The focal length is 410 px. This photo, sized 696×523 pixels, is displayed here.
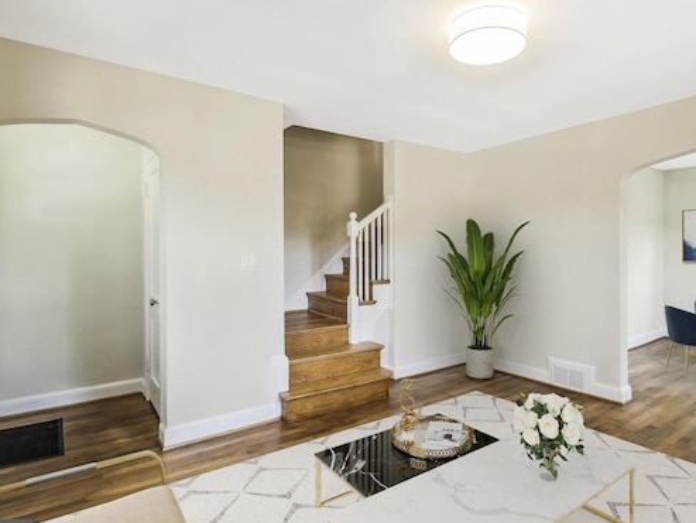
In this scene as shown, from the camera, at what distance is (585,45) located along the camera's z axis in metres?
2.23

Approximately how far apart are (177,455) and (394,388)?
1.97 metres

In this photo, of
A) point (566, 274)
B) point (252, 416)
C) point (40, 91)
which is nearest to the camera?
point (40, 91)

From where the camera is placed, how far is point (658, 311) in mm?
5719

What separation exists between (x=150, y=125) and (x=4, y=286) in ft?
6.50

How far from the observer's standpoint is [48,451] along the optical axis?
301 centimetres

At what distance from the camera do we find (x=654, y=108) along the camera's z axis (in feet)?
10.2

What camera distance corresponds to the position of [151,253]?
12.4 feet

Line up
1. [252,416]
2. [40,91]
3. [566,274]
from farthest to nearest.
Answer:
1. [566,274]
2. [252,416]
3. [40,91]

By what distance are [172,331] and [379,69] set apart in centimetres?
225

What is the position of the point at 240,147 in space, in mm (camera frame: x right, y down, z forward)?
(-791, -859, 3189)

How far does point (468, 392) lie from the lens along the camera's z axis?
3894mm

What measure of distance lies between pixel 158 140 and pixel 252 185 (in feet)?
2.22

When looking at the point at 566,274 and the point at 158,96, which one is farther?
the point at 566,274

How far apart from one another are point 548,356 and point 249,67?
3725mm

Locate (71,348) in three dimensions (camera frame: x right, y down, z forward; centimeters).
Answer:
(-237, 74, 387)

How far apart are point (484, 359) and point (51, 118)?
4.05 metres

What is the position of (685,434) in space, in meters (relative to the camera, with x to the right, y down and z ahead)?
(2.48, 1.27, 2.85)

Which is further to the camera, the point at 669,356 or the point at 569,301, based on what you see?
the point at 669,356

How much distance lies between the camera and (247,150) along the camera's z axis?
322cm

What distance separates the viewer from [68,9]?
7.09 ft

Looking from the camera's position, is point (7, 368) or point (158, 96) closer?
point (158, 96)

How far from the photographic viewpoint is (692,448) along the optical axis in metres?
2.65
